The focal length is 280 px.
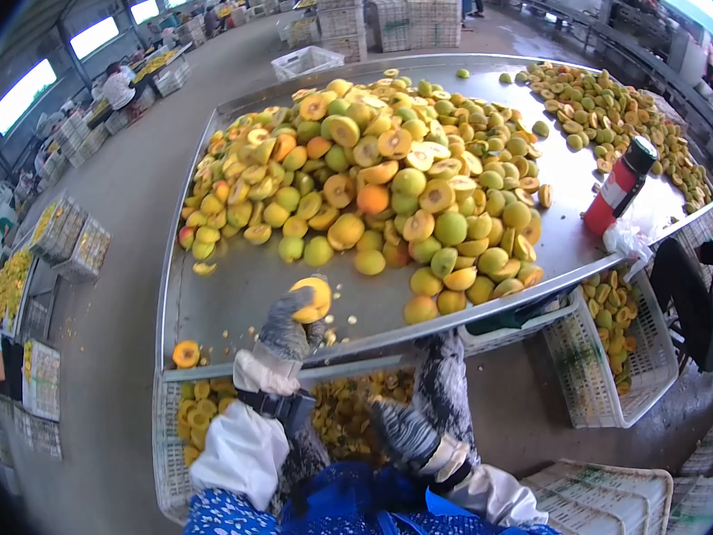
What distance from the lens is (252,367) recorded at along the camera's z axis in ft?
1.018

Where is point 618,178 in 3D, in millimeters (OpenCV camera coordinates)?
(561, -190, 383)

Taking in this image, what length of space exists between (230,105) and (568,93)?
146.2 centimetres

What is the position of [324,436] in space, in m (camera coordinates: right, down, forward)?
(-0.084, 0.421, 0.609)

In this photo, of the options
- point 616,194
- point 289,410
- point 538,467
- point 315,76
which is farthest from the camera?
point 315,76

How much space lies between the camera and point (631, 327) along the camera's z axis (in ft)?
2.066

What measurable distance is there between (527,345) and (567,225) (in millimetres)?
437

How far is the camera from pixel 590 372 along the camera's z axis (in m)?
0.567

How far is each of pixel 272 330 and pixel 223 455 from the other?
17.2 cm

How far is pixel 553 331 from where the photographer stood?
2.481 feet

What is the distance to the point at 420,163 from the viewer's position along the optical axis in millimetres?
478

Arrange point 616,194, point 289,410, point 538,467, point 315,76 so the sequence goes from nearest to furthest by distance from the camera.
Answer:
point 289,410
point 616,194
point 538,467
point 315,76

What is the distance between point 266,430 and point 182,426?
1.945 feet

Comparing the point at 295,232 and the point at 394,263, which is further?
the point at 295,232

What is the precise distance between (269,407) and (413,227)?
1.209ft

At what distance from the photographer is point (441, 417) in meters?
0.409

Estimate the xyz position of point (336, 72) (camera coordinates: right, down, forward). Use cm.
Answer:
(-9.6, -82.8, 98.5)

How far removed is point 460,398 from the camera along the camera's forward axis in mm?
424

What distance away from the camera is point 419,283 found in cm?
50.1

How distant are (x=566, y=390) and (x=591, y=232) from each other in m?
0.530

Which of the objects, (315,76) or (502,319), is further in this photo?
(315,76)

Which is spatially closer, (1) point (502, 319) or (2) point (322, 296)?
(2) point (322, 296)

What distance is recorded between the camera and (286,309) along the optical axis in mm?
336
